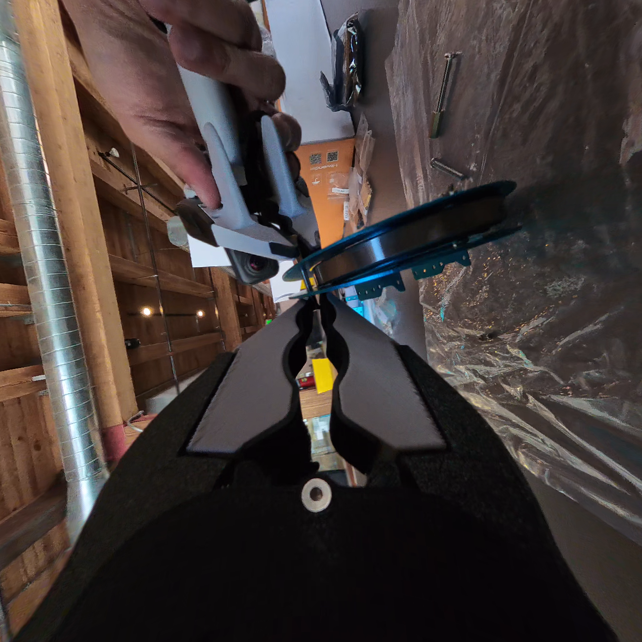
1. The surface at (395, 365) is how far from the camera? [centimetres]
about 8.8 centimetres
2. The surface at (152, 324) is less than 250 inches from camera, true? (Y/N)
Y
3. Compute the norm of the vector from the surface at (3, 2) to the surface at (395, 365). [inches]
about 161.7 inches
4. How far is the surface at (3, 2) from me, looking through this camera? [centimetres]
about 212.1 centimetres
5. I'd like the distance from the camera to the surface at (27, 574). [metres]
about 2.169 metres
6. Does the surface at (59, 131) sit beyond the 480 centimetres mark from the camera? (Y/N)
N
